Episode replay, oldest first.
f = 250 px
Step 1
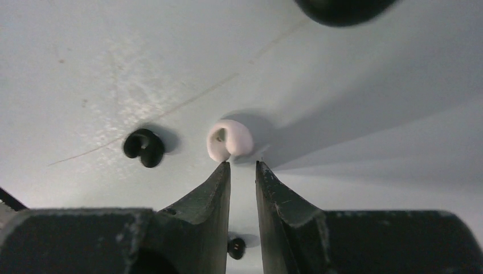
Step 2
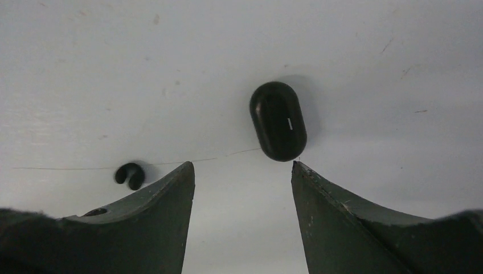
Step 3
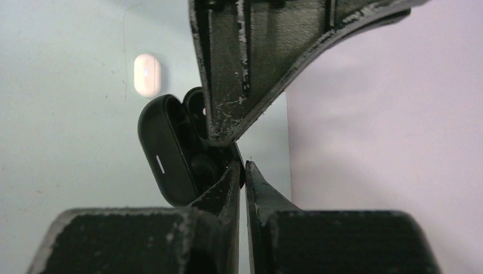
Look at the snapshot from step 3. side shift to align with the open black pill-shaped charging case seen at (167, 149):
0.037 m to the left
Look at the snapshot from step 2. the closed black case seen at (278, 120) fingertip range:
0.058 m
